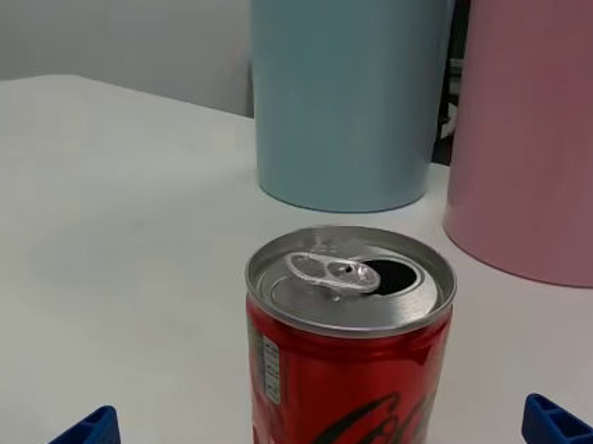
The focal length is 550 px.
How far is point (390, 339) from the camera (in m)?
0.117
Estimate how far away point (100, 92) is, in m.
0.764
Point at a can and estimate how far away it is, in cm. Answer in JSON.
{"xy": [345, 355], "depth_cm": 11.8}
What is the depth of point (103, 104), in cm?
70.1
